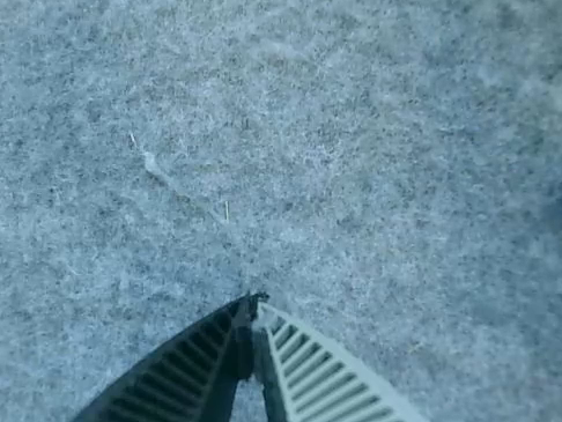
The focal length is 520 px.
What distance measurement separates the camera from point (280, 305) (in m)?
0.143

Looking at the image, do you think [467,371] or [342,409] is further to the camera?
[467,371]

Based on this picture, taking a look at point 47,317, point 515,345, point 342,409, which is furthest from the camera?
point 47,317

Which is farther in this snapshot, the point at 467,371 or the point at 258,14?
the point at 258,14

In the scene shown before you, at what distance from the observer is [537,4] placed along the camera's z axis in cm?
14.5

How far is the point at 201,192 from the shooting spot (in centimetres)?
15.1

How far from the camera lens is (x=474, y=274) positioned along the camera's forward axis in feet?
0.447

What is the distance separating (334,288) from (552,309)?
0.177 ft

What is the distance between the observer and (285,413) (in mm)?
93

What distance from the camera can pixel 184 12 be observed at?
0.161 metres

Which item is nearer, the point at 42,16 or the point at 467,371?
the point at 467,371

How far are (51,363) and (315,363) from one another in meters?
0.088

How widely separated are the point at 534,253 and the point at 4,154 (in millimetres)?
157

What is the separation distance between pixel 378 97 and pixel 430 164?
2.4 centimetres

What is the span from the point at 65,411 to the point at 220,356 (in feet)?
0.219

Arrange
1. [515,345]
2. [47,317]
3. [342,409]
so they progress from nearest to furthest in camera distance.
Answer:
[342,409] → [515,345] → [47,317]

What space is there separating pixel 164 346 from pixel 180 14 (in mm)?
102

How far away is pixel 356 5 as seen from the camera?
153 mm

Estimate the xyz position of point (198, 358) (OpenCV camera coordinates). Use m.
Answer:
(-0.018, 0.031, 0.109)

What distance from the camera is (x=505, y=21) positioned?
14.5 centimetres

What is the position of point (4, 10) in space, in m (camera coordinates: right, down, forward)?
(-0.091, -0.066, 0.173)

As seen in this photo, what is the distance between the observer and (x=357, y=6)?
15.3 centimetres

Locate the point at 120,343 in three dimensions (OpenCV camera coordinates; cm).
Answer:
(-4.6, 3.8, 14.8)
